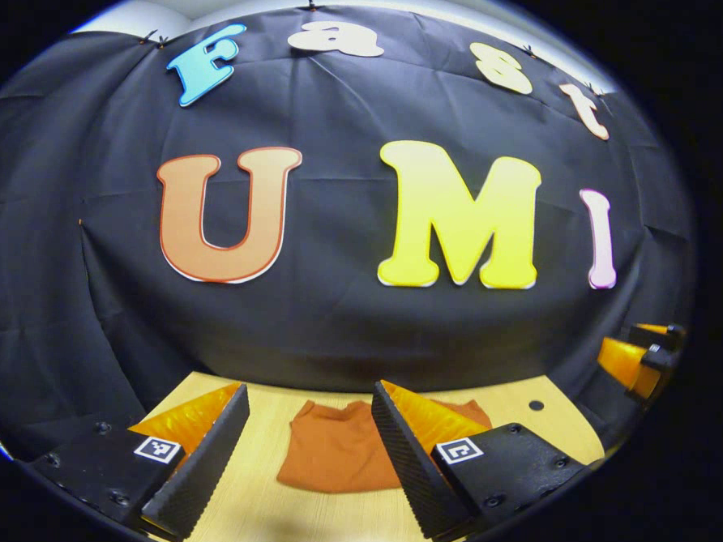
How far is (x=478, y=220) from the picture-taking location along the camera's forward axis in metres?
0.44

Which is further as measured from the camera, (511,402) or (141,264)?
(511,402)

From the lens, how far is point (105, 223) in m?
0.38

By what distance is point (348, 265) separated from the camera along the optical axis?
451 millimetres

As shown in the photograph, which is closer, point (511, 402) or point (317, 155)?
point (317, 155)

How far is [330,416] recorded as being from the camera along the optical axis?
0.50 meters

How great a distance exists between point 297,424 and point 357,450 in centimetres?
15.1

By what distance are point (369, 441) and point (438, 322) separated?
1.141ft

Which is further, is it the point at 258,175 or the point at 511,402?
the point at 511,402

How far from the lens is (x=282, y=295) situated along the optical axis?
45.5 cm

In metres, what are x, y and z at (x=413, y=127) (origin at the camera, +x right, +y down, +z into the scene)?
(0.112, -0.307, 0.417)

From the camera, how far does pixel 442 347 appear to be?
0.50 metres

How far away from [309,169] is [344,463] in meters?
0.67

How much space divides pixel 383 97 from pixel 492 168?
0.862ft

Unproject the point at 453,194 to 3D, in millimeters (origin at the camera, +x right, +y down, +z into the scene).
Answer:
(171, -156, 433)

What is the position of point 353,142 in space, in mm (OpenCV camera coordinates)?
(-4, -267, 423)

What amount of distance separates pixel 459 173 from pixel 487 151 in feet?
0.33

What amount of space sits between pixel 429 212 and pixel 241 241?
34.6cm

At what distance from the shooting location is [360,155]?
42.7 cm

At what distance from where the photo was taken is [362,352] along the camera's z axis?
18.79 inches

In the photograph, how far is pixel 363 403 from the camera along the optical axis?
53.0 cm
